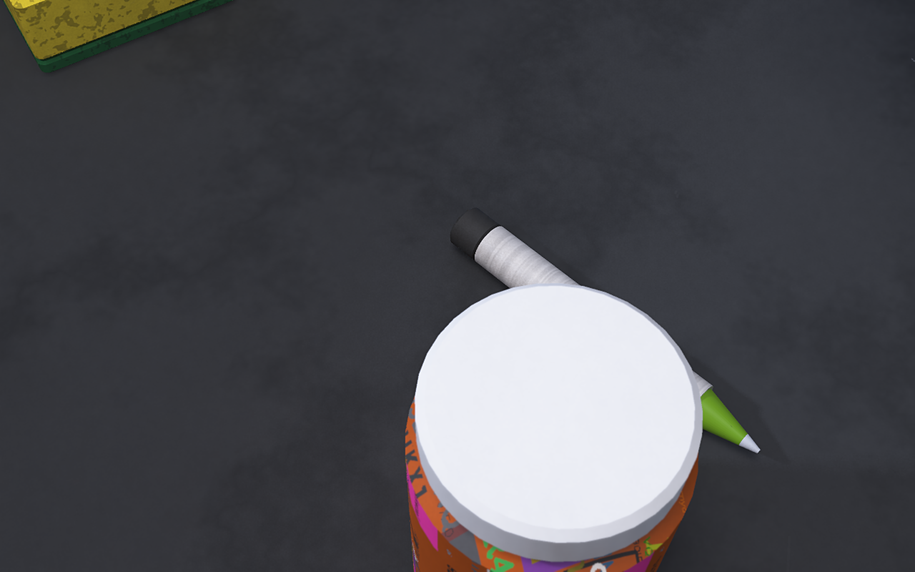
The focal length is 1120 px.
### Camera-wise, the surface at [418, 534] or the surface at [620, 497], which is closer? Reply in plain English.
The nearer one is the surface at [620, 497].

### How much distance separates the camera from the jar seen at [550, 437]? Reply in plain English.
Close to 22.4 centimeters.

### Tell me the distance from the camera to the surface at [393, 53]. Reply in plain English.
That's 41.8 centimeters.

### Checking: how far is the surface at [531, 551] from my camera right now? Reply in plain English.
It's roughly 22.1 centimeters from the lens.

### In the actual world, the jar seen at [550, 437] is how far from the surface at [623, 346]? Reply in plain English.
Roughly 2.6 centimeters in a straight line.

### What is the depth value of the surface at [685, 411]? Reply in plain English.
I'd estimate 22.8 centimeters.

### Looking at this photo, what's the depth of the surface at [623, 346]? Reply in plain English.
Around 23.6 centimeters.

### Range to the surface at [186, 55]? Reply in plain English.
Somewhere near 41.6 centimeters.

